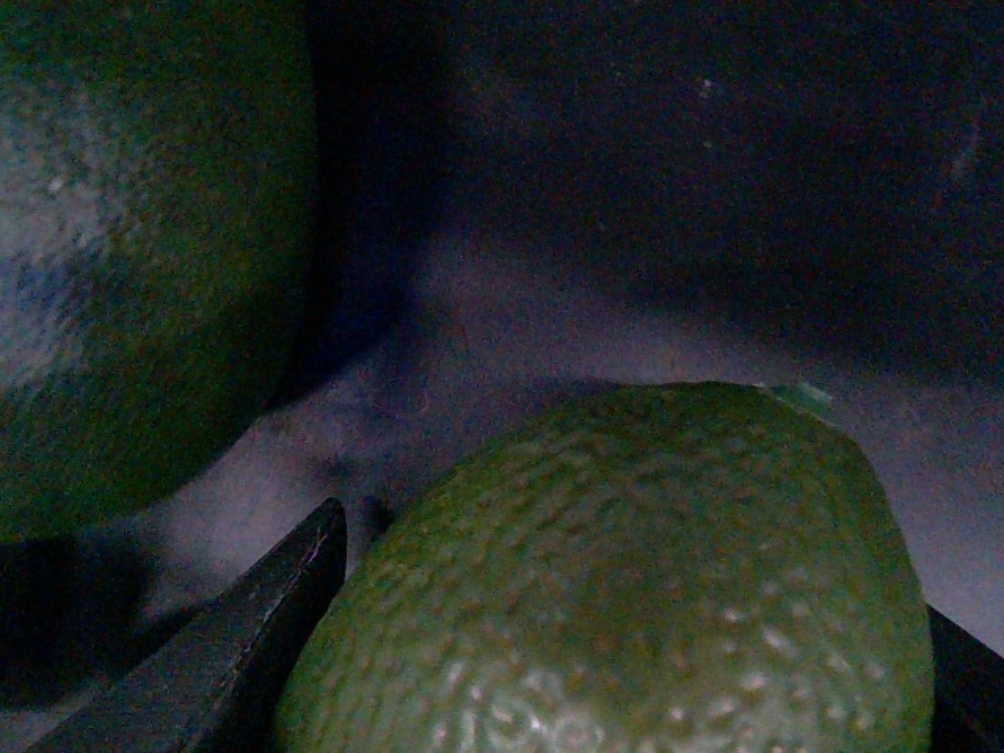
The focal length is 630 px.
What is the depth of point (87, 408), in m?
0.070
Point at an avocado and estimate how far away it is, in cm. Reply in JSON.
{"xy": [659, 535], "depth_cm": 5.6}
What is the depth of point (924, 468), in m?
0.104
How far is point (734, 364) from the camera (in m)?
0.106
